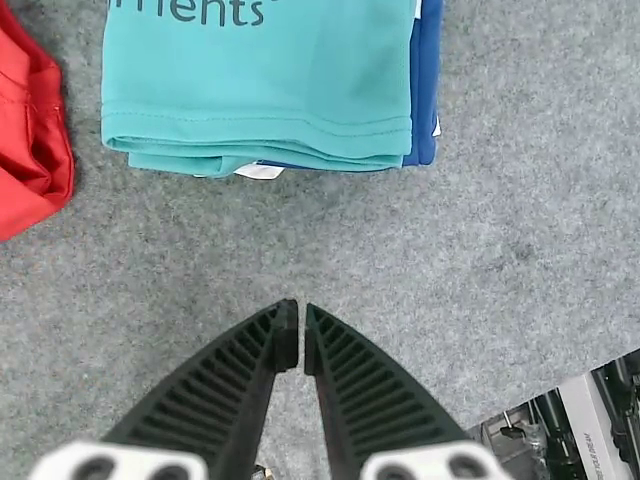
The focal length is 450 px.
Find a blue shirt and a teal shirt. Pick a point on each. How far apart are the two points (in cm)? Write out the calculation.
Blue shirt: pixel (429, 81), depth: about 22.2 cm
Teal shirt: pixel (261, 81), depth: about 21.3 cm
Gap in the image plane: about 8.1 cm
Depth gap = 22.2 - 21.3 = 0.9 cm
Distance = sqrt(gap in the image plane^2 + depth gap^2) = sqrt(8.1^2 + 0.9^2) = 8.1 cm
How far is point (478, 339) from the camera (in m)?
0.306
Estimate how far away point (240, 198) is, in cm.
26.7
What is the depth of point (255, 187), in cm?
26.8
